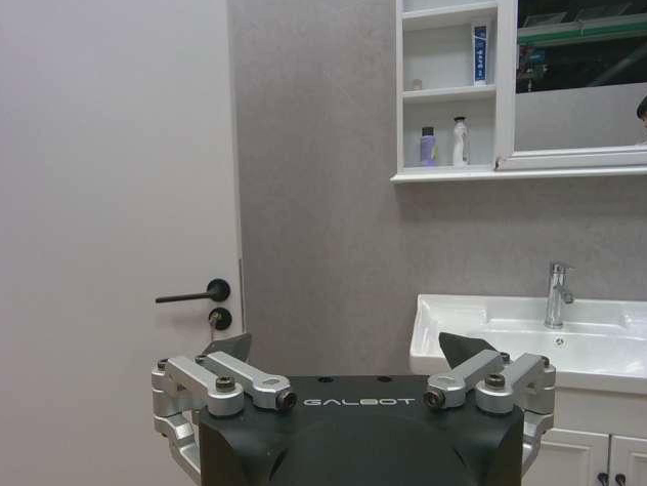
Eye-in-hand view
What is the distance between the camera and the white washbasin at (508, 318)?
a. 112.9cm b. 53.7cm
a.
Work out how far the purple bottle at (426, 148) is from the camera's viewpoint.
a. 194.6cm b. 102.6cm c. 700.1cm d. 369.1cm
b.
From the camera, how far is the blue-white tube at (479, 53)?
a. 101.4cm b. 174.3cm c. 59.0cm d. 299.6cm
a.
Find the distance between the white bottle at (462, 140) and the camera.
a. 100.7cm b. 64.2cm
a.
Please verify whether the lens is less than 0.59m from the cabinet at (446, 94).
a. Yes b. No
b.
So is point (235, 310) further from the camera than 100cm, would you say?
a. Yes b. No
b.
